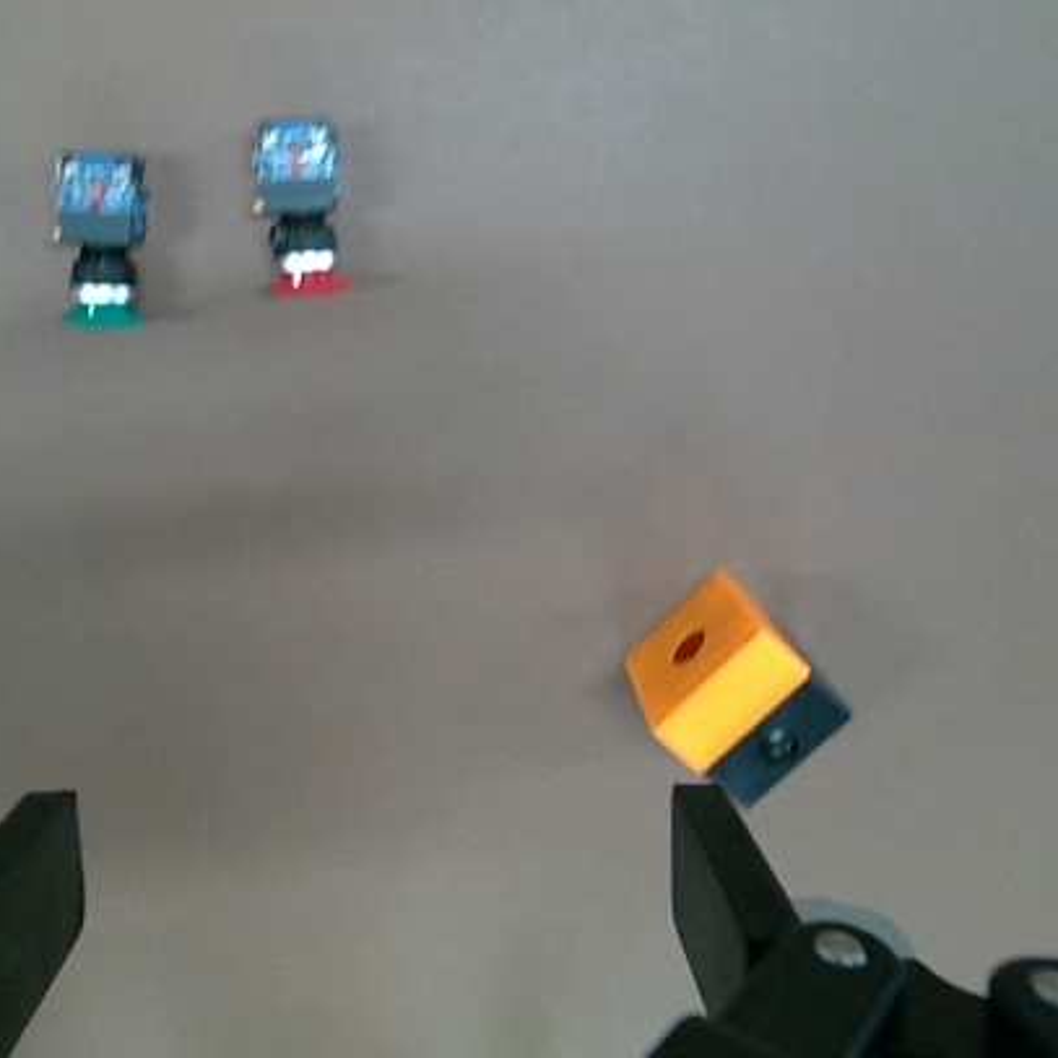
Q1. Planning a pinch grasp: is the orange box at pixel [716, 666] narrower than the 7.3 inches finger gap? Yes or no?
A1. Yes

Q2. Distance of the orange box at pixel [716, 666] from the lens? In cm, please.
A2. 47.0 centimeters

